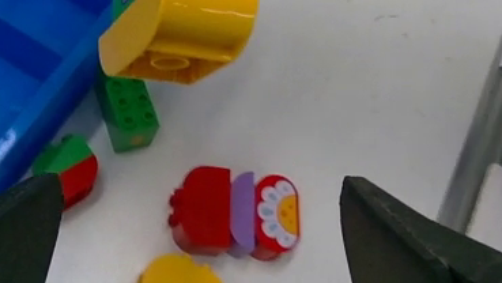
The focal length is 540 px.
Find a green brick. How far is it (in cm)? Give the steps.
Location: (68, 153)
Edge pixels: (31, 169), (86, 142)
Apparent size = √((86 - 31)² + (169 - 142)²) = 61 px
True size ≈ 4.3 cm
Depth = focal length × true size / apparent size = 540 × 4.3 / 61 = 38.1 cm
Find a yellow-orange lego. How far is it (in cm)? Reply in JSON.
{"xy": [189, 23], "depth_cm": 15.6}
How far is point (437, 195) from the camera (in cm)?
51.3
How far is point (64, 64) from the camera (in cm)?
36.3
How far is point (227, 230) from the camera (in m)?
0.401
